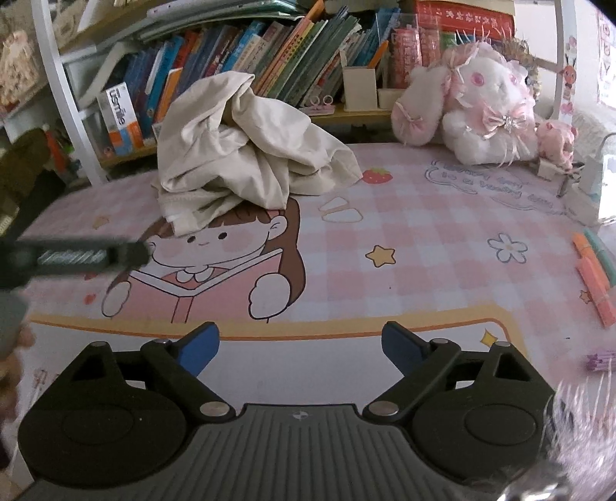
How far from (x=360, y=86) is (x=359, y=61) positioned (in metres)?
0.07

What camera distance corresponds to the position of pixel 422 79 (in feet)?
1.07

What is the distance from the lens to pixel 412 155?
366 mm

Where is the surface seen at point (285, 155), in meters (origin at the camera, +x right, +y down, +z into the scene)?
(-0.013, -0.107, 0.291)

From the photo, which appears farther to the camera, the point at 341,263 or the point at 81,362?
the point at 341,263

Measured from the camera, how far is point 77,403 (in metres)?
0.05

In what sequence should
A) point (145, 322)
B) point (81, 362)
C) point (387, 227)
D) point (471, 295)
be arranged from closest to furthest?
point (81, 362) → point (471, 295) → point (145, 322) → point (387, 227)

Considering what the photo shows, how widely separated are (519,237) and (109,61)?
2.334ft

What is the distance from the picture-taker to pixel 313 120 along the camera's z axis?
424 mm

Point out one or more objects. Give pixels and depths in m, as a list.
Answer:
- pink cartoon desk mat [424, 239]: 0.242 m
- crumpled beige garment [246, 154]: 0.298 m

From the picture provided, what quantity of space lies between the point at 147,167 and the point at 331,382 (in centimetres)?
59.8

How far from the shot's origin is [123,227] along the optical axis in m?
0.34

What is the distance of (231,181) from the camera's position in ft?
0.92

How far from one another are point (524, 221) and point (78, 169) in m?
0.89

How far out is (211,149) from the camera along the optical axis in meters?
0.27

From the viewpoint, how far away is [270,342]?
0.19 metres

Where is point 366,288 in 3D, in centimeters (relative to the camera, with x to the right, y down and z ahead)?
(5.2, 2.4, 21.3)

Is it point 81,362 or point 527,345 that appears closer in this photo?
point 81,362
